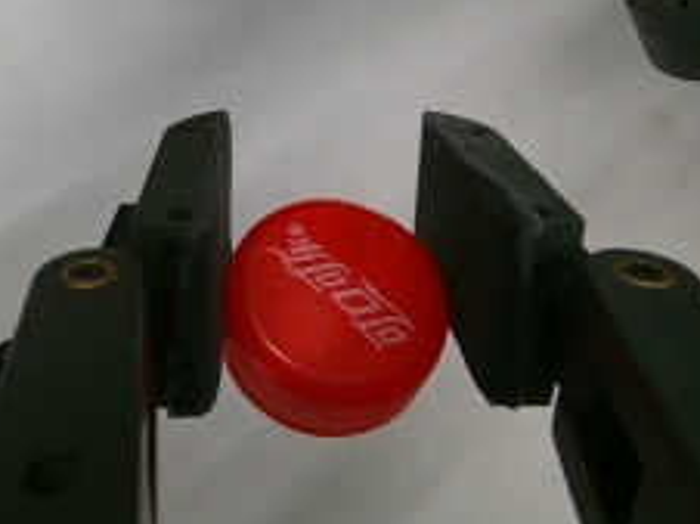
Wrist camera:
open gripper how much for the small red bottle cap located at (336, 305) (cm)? about 2.7 cm
